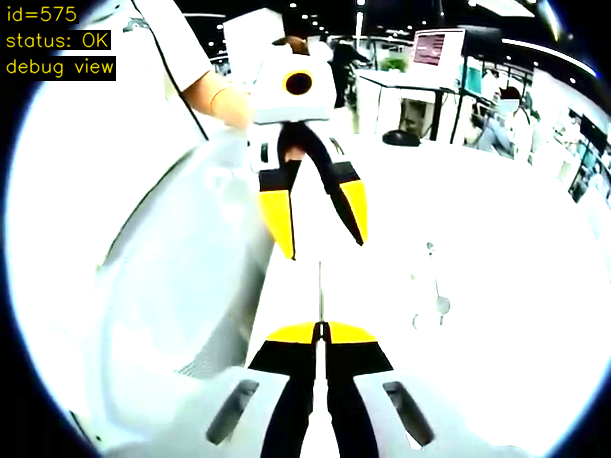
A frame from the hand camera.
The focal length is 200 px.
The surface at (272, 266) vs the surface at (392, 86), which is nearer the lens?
the surface at (272, 266)
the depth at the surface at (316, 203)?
34.2 cm
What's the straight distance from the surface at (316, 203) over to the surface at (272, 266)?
13.7 cm
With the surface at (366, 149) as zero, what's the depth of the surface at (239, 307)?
-18.2 cm
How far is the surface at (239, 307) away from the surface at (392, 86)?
64.6 cm
